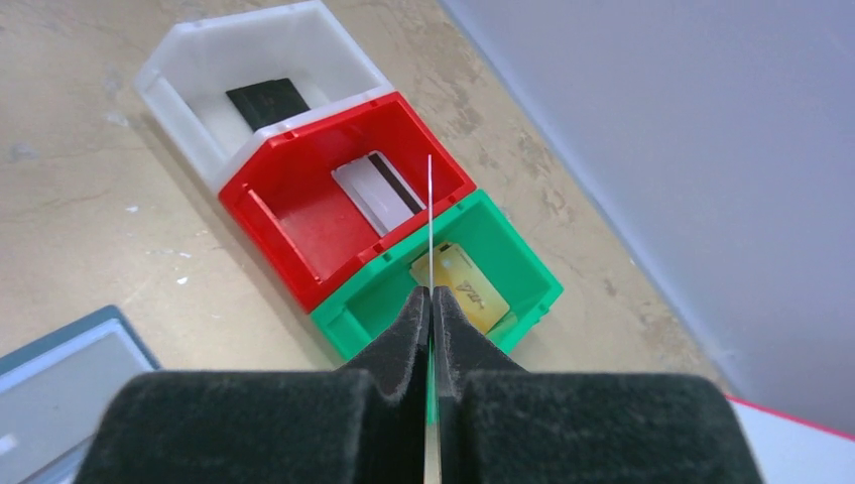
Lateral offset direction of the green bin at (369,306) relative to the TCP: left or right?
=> Left
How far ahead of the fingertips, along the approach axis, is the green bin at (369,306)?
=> 0.121 m
